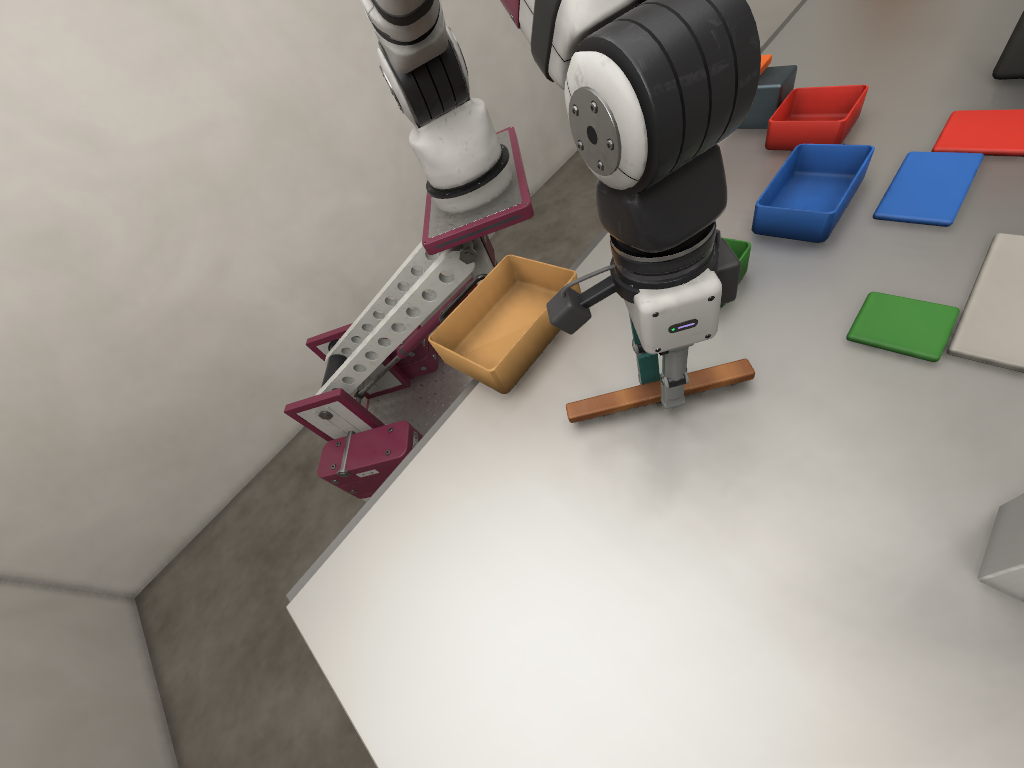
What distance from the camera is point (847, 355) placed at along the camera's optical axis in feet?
1.218

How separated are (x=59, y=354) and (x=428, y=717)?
1.594m

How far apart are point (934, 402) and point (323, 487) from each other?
1740 millimetres

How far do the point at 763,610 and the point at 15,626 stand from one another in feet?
6.477

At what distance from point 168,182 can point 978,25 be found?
1854 millimetres

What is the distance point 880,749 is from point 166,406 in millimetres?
1895

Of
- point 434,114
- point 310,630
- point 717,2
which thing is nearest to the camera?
point 717,2

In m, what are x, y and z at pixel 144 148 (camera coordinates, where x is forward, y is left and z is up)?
(1.159, 1.070, 0.686)

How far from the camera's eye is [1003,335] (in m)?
0.331

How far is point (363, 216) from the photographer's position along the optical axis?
5.552 feet

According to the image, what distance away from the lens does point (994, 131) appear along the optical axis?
454mm

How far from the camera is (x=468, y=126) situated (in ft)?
2.155

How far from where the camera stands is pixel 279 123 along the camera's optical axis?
1.366 metres

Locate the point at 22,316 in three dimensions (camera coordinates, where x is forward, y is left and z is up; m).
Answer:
(1.109, 1.364, 0.188)

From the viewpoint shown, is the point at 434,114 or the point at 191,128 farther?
the point at 191,128

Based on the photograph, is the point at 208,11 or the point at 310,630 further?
the point at 208,11

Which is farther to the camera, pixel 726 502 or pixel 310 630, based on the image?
pixel 310 630

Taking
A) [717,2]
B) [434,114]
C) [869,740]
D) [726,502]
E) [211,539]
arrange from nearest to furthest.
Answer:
[717,2] < [869,740] < [726,502] < [434,114] < [211,539]

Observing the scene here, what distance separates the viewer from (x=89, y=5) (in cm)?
99.9

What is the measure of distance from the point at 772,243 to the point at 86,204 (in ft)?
5.486

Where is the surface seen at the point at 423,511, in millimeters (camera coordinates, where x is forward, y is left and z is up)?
(422, 94, -135)

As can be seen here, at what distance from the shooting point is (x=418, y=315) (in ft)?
2.981

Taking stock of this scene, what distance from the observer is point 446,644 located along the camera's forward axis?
341mm
